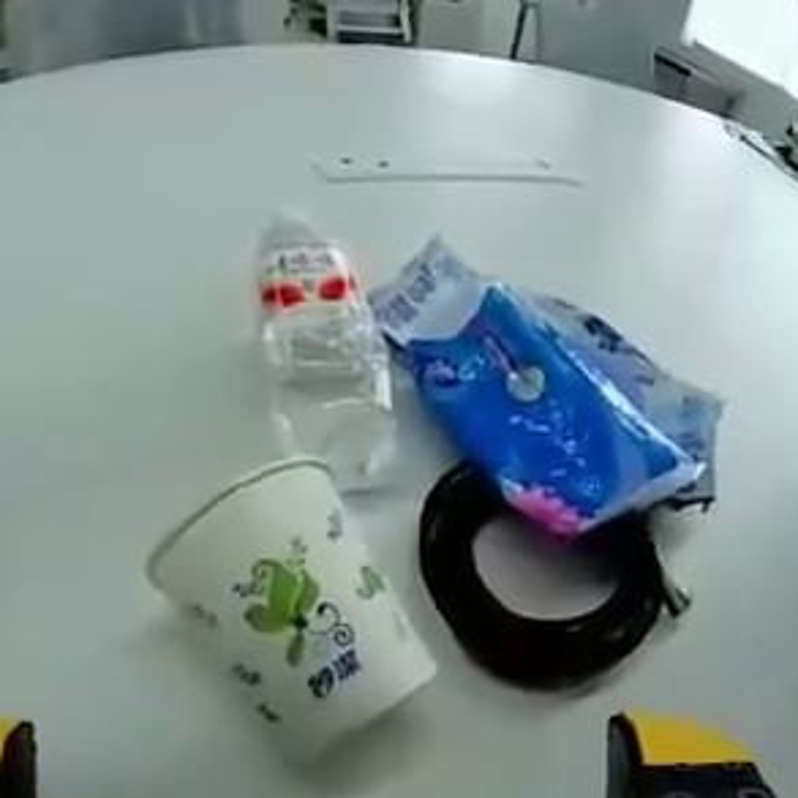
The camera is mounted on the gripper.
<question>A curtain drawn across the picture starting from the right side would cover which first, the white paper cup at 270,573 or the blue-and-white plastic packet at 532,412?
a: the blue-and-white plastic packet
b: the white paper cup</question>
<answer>a</answer>
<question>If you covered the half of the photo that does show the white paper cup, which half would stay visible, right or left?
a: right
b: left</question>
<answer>a</answer>
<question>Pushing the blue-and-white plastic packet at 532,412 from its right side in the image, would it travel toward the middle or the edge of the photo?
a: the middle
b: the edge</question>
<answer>a</answer>
